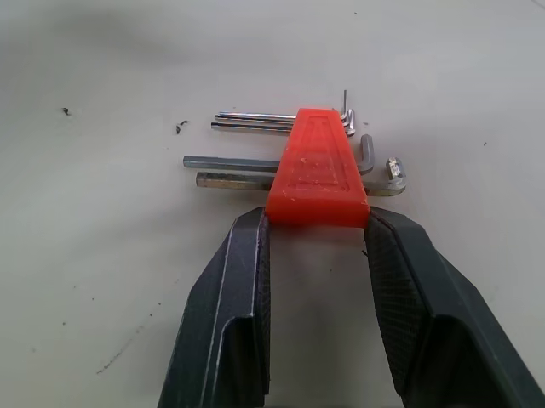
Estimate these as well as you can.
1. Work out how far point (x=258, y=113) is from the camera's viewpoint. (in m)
0.126 m
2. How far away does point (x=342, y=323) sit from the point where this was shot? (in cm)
8.4 cm
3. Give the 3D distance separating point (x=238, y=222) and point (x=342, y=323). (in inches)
1.4 in
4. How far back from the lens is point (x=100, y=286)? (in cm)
8.8 cm
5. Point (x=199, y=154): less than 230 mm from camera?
yes
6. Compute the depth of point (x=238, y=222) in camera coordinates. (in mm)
84 mm
